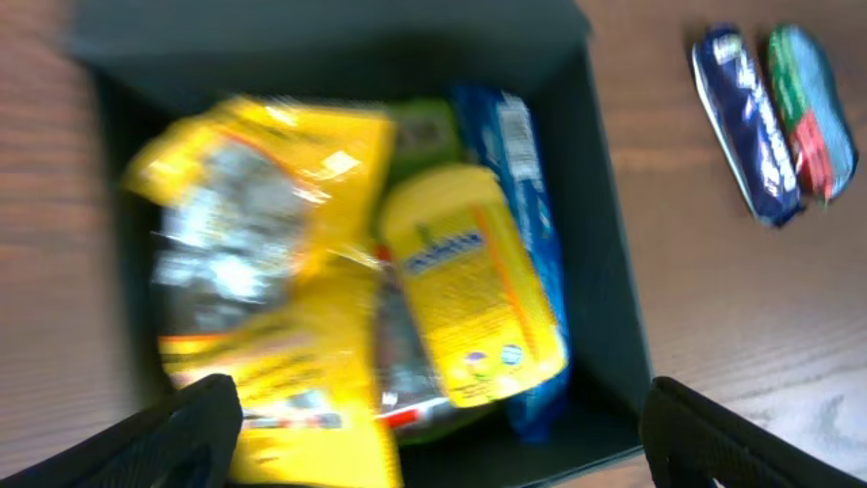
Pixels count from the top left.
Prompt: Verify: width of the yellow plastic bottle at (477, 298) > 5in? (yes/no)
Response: no

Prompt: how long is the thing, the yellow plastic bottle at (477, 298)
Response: 3.6in

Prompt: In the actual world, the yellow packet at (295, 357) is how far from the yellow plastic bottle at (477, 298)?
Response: 2.6in

